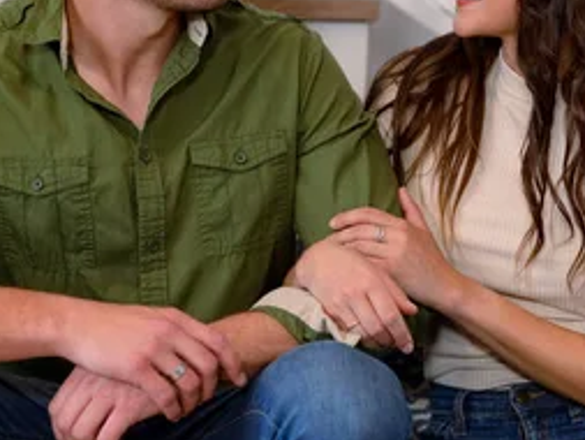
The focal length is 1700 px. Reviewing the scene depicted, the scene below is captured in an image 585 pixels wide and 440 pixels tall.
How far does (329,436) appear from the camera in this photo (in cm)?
149

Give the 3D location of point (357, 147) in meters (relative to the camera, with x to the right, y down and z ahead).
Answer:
(0.07, -0.08, 1.82)

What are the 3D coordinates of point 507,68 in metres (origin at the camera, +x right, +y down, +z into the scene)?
(0.24, -0.17, 1.88)

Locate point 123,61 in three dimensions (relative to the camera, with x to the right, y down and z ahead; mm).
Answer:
(-181, -170, 1832)

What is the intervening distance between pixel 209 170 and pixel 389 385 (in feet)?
1.20

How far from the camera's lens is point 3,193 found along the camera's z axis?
1782 mm

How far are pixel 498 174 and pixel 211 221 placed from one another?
0.31m

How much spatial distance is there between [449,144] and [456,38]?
0.15m

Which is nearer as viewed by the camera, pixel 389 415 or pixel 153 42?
pixel 389 415

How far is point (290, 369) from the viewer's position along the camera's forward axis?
1587 mm

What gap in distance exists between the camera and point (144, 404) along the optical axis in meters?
1.58

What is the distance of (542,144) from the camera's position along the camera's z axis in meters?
1.81

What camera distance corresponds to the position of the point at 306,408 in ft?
5.00

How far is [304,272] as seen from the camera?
1.70m

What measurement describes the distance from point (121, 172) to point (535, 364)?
47 centimetres

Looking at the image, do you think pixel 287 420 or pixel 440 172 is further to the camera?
pixel 440 172

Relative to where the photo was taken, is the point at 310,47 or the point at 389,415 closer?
the point at 389,415

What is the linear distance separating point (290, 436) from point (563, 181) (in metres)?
0.45

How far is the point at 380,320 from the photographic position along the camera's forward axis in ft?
5.40

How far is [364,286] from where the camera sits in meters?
1.66

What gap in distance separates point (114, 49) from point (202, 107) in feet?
0.37
